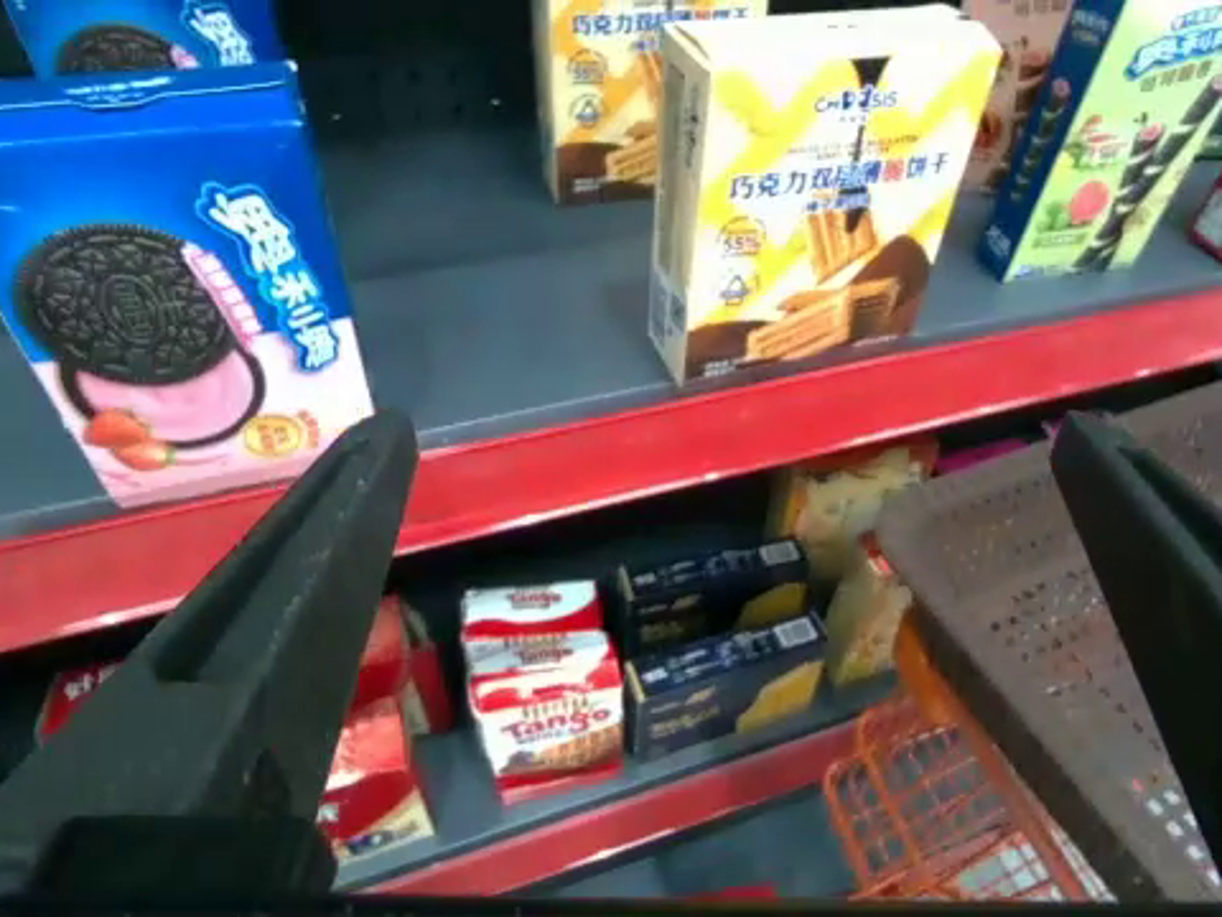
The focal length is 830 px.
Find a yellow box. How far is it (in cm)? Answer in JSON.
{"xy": [823, 105], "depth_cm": 28.2}
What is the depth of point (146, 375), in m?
0.252
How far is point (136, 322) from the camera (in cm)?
24.0
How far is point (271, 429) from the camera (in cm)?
28.0
